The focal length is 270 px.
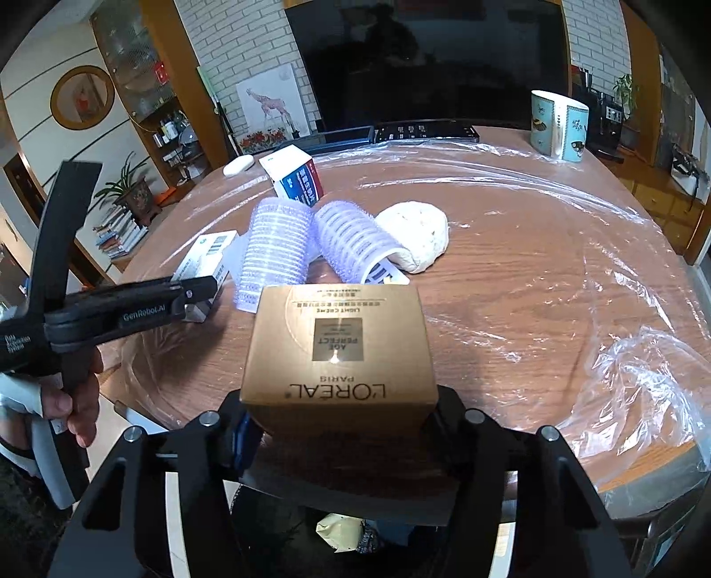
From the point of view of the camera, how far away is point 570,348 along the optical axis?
0.369ft

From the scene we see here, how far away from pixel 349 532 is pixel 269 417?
1.220 feet

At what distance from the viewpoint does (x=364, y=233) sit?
0.491 feet

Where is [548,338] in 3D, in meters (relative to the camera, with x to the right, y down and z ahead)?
(0.117, 0.022, 0.121)

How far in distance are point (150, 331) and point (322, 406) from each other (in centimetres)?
22.2

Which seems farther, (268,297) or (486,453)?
(268,297)

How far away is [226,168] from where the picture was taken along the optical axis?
397 millimetres

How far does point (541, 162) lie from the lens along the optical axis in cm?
23.0

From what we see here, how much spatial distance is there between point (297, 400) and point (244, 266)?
0.109m

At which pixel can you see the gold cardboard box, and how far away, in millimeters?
[338, 343], 81 millimeters

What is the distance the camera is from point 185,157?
1.475 meters

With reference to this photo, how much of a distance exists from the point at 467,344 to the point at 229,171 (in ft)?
1.417

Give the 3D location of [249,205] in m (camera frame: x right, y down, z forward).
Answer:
(-0.112, -0.114, 0.305)

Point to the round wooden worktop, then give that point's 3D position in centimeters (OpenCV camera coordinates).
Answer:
(525, 285), at (11.7, -0.9, 14.6)

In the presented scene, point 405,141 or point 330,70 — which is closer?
point 405,141

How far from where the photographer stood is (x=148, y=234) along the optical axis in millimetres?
1259

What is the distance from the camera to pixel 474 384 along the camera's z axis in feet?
0.399

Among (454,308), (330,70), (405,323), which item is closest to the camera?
(405,323)

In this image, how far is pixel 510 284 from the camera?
0.150 metres
